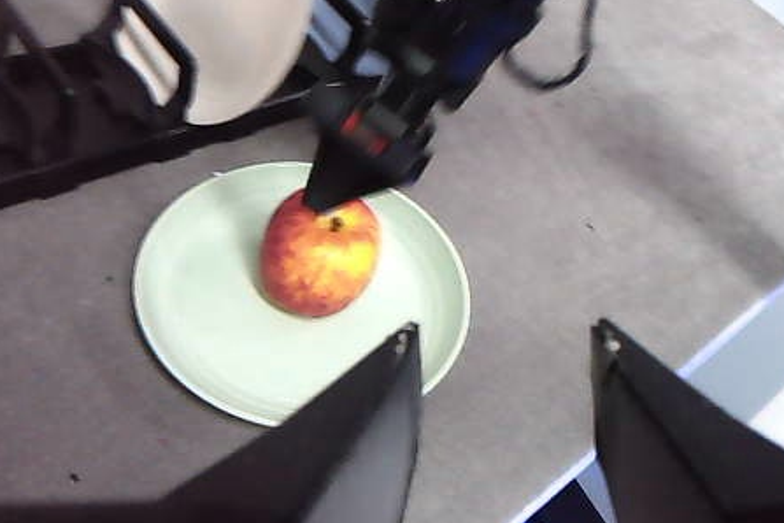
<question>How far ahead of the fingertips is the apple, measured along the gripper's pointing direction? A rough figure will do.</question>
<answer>In the gripper's forward direction, the gap from the tips to the apple measures 31 centimeters.</answer>
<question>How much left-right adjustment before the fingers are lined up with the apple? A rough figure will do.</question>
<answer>The left-right offset of the apple with respect to the end effector is 11 centimeters to the left.</answer>
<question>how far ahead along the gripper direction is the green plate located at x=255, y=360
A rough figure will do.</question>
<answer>In the gripper's forward direction, the gap from the tips to the green plate measures 30 centimeters.</answer>
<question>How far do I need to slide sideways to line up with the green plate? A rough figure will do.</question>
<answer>The side-to-side move that centers the gripper on the green plate is 15 centimeters to the left.</answer>
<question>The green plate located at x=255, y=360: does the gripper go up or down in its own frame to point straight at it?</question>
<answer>In gripper coordinates, pointing straight at the green plate located at x=255, y=360 requires the gripper to move down.</answer>
